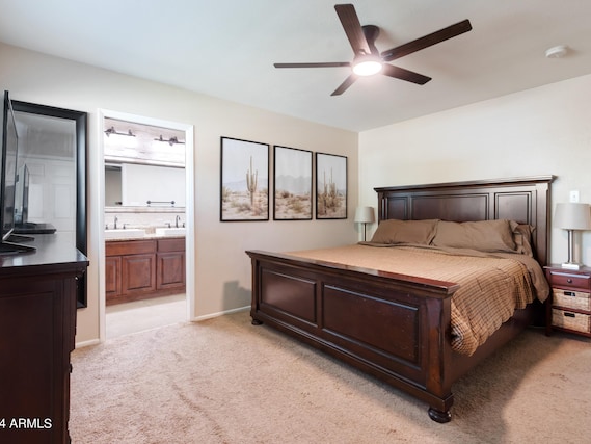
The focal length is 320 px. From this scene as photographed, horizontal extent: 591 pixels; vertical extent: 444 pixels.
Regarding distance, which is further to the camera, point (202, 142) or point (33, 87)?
point (202, 142)

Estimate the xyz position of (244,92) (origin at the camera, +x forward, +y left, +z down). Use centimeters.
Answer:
(352, 55, -142)

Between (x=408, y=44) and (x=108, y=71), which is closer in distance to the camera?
(x=408, y=44)

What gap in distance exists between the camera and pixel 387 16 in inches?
83.5

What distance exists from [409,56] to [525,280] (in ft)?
6.99

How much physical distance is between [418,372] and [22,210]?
294 centimetres

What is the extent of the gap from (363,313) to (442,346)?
1.96ft

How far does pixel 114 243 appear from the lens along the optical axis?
4.22 metres

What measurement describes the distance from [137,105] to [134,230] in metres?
2.08

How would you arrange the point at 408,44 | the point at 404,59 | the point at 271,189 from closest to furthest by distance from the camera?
the point at 408,44 → the point at 404,59 → the point at 271,189

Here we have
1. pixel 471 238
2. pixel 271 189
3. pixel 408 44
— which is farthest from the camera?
pixel 271 189

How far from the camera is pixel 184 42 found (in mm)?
2526

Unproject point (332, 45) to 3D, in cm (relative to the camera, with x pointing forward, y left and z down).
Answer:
(251, -30, -140)

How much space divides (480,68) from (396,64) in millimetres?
767

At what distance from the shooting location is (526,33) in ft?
7.47

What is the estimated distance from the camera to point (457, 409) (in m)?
1.86

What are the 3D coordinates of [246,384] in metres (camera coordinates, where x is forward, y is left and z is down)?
(2.21, 0.33, 1.11)

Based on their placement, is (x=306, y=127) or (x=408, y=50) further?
(x=306, y=127)

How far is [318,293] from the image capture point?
2.63 metres

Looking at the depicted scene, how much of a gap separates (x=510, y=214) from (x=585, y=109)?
3.85 feet

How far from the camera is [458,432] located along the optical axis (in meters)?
1.67

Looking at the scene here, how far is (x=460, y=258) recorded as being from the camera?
118 inches

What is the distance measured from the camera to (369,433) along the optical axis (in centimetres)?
169
